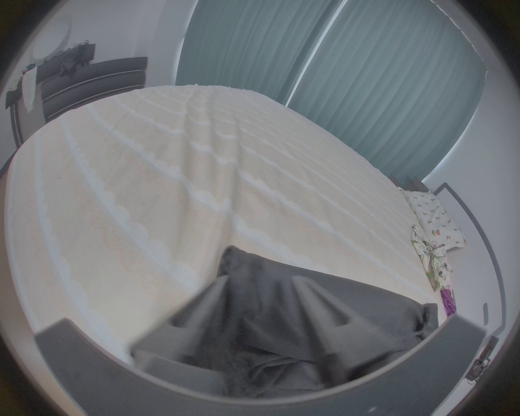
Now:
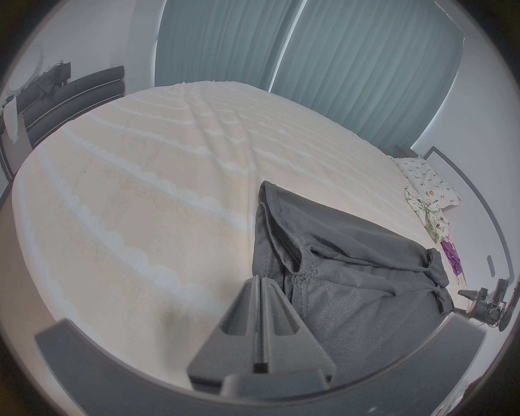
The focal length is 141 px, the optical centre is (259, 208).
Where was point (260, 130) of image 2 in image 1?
[259, 149]
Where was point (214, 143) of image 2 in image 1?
[194, 162]
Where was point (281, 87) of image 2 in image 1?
[299, 102]
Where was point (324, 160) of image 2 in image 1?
[327, 194]
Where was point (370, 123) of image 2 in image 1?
[384, 151]
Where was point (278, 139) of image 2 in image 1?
[277, 163]
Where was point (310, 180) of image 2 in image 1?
[303, 223]
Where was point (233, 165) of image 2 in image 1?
[206, 196]
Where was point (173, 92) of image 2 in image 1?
[180, 93]
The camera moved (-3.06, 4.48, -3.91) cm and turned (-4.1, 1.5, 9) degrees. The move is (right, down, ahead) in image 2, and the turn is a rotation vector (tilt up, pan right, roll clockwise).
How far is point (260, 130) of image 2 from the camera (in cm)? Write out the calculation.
Same point in image 1: (259, 149)
Lens distortion: too large to triangulate
Depth by eye ≈ 30.2 cm
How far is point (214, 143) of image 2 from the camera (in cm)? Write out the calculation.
Same point in image 1: (194, 162)
Lens distortion: too large to triangulate
Depth by eye ≈ 21.1 cm
